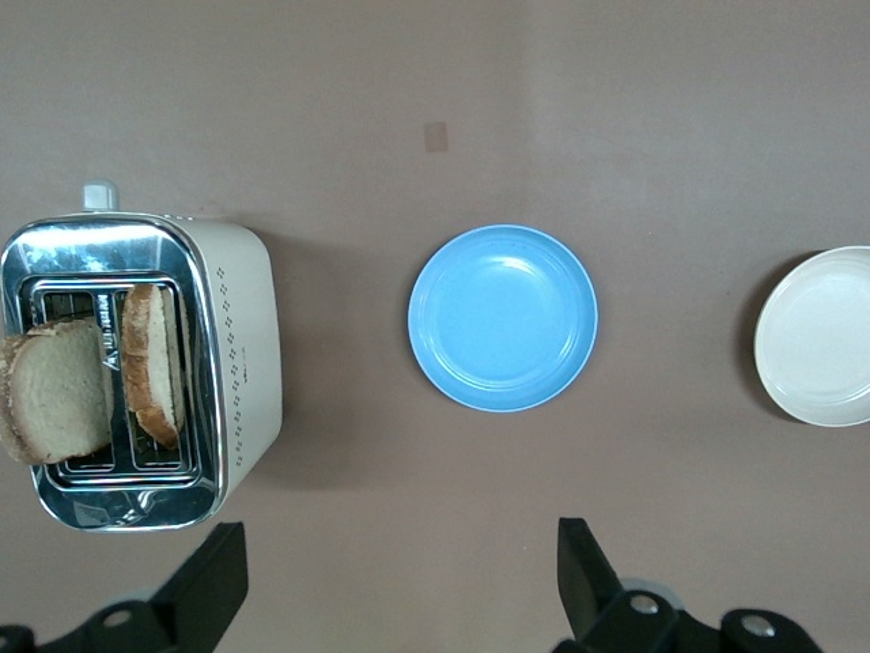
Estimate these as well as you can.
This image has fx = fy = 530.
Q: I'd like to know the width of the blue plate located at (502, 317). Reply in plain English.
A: 19.9 centimeters wide.
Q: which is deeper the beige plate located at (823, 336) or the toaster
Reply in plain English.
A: Looks like the beige plate.
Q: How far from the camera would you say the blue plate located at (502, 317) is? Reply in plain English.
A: 56.7 centimeters or so.
